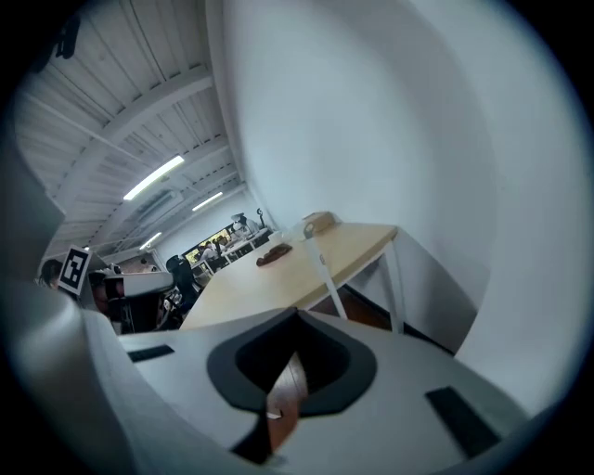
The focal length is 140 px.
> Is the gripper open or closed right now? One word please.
Closed
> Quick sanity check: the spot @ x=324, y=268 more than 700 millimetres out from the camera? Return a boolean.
False
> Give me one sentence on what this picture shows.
A fisheye wrist-camera view of a room with a light wood table against a white wall, people and desks in the background, and part of the gripper in the foreground.
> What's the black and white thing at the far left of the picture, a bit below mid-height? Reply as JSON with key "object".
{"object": "square fiducial marker"}
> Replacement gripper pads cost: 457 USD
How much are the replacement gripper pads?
457 USD
